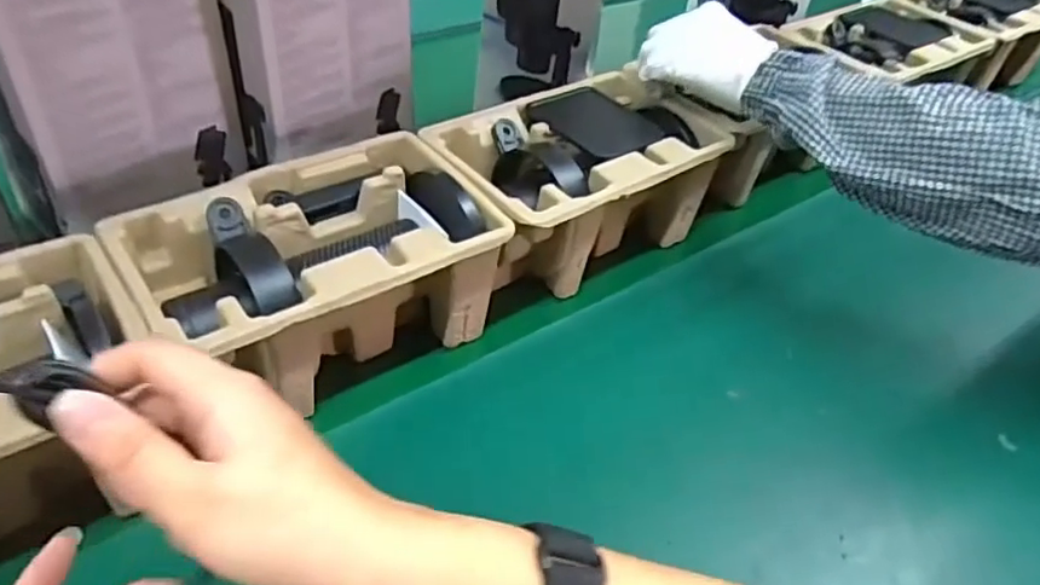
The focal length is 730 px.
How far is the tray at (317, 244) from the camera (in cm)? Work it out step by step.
Opposite edges: (154, 333), (509, 220)
Physical size ≈ 25.0 cm
Size in the image = √((509 - 154)² + (333 - 220)²) = 373 px
Distance from the camera = focal length · physical size / size in the image = 730 · 25.0 / 373 = 48.9 cm
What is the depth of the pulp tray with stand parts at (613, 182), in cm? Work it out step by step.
Opposite edges: (500, 258), (735, 140)
Physical size ≈ 22.4 cm
Size in the image = √((735 - 500)² + (258 - 140)²) = 263 px
Distance from the camera = focal length · physical size / size in the image = 730 · 22.4 / 263 = 62.2 cm
